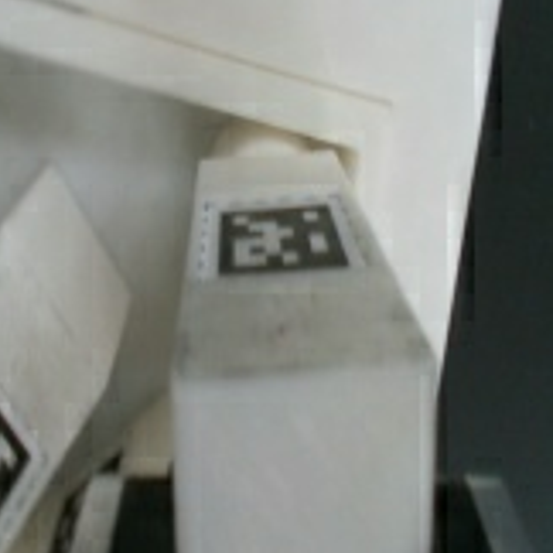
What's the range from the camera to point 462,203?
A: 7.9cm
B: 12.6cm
B
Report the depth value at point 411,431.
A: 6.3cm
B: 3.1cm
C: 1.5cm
A
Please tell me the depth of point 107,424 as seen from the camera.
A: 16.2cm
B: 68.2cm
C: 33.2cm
A
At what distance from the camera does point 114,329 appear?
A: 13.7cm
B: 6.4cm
A
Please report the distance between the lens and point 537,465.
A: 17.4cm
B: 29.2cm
A
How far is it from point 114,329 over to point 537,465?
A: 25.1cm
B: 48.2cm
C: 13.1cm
C
